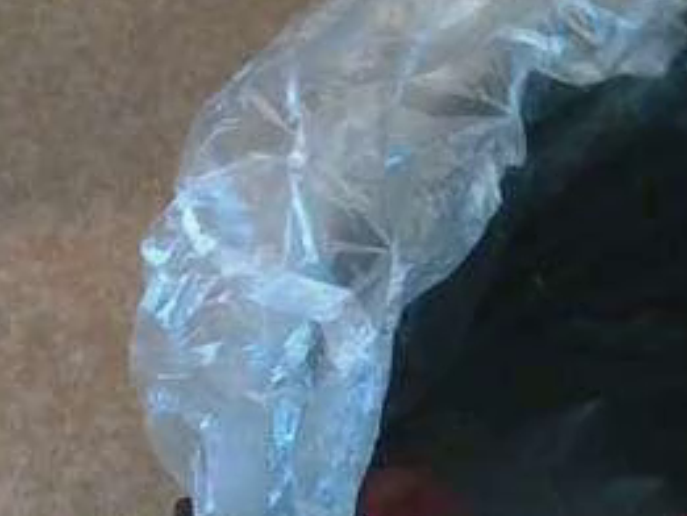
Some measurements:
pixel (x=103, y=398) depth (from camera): 0.486 m
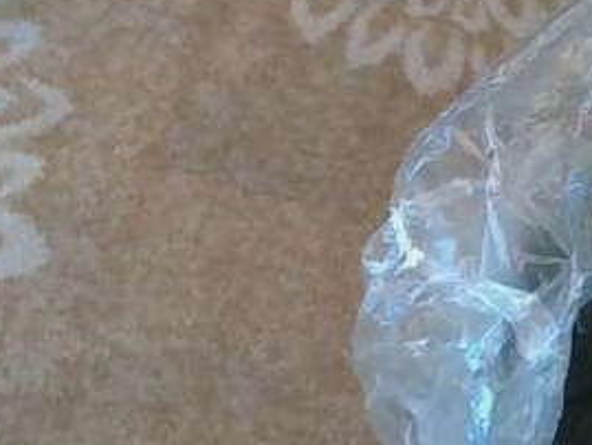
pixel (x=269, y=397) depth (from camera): 0.479 m
